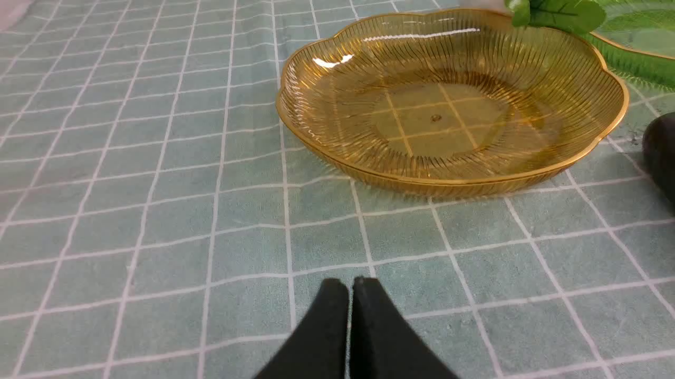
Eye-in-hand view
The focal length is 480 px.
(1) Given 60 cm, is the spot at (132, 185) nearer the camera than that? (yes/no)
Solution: yes
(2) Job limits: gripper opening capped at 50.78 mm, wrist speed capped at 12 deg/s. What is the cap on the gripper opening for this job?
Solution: 50.78 mm
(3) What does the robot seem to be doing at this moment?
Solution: The gripper is over the table with nothing clearly in its grasp, so the exact task isn't clear.
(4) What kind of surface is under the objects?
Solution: A gray-blue cloth with a white grid pattern
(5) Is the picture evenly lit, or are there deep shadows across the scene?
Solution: It is fairly evenly lit, with no deep shadows across the scene.
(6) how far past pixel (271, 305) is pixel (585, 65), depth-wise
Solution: Close to 10.5 cm.
